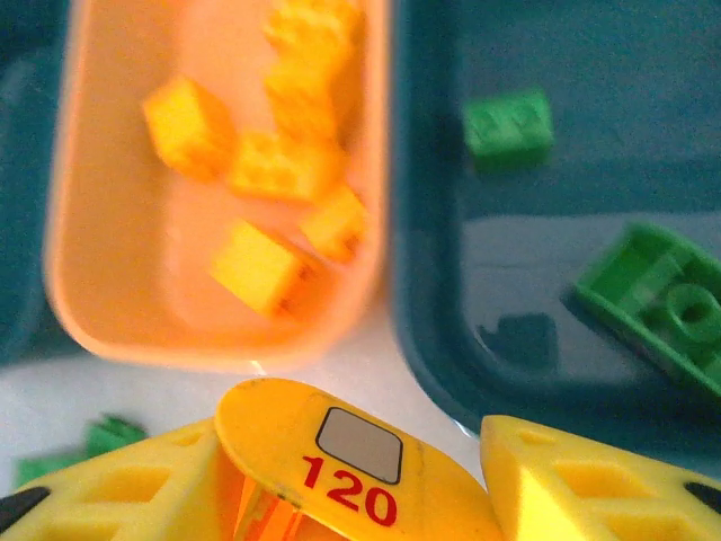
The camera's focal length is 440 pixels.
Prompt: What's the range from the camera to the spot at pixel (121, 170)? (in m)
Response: 0.238 metres.

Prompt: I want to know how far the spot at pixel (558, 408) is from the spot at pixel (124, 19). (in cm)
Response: 29.2 centimetres.

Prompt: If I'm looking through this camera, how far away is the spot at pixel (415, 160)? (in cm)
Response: 16.2 centimetres.

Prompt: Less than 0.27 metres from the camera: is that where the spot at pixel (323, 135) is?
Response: Yes.

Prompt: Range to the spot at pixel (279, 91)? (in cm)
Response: 20.2 centimetres.

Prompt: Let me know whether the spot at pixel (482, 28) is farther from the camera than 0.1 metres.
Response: Yes.

